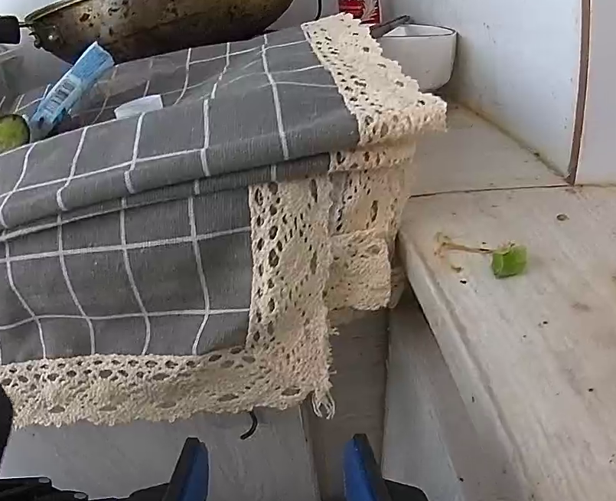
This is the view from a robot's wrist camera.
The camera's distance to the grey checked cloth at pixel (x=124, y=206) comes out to 19.1 cm.
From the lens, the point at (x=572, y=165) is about 27.2 cm away.
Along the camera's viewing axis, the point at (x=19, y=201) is 18.2 cm out.
